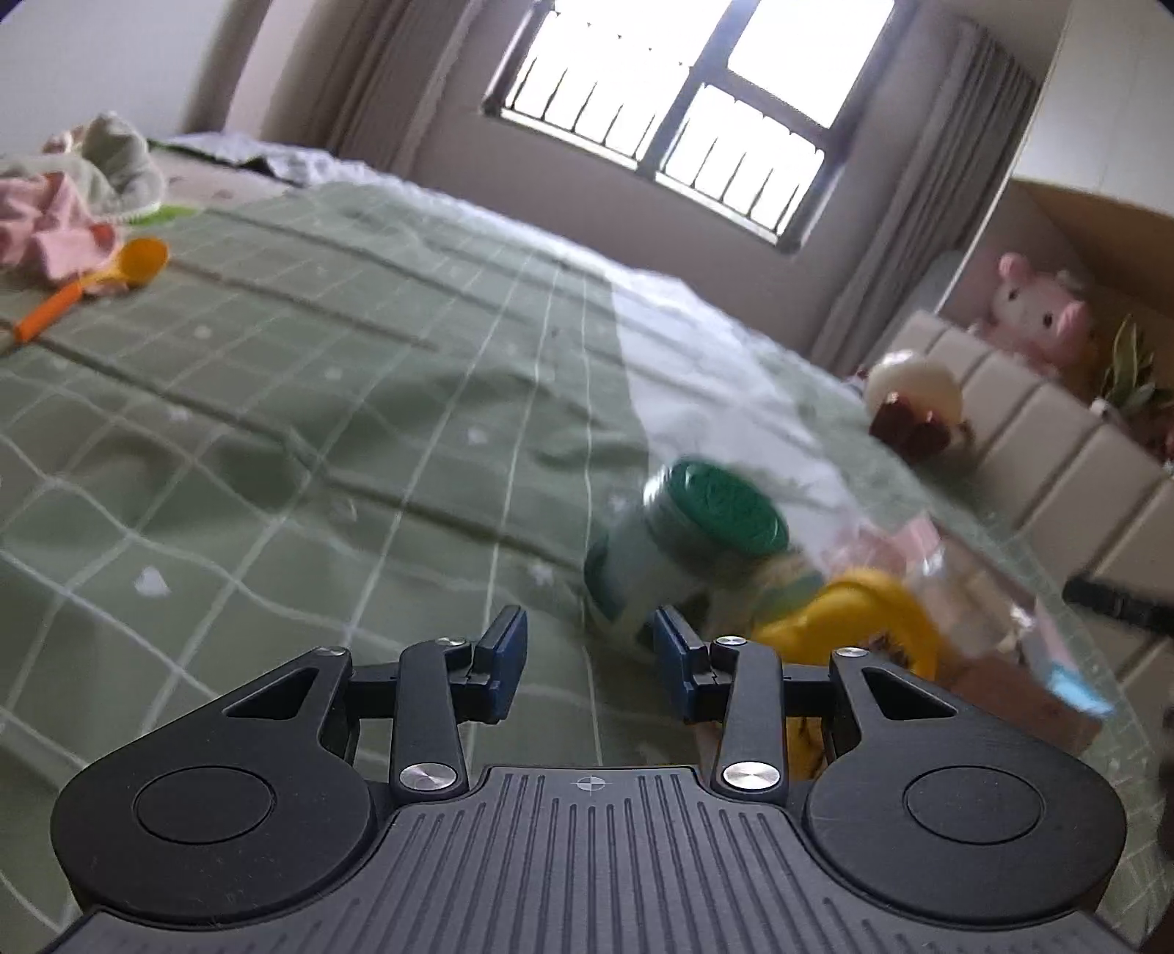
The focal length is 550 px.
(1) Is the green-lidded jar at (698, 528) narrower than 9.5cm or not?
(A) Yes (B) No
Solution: A
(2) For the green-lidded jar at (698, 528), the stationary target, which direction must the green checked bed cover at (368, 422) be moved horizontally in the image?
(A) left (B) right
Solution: B
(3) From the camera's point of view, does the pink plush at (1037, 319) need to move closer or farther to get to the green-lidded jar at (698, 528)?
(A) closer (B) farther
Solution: A
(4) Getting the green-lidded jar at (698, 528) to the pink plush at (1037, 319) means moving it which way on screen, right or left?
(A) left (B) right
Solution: B
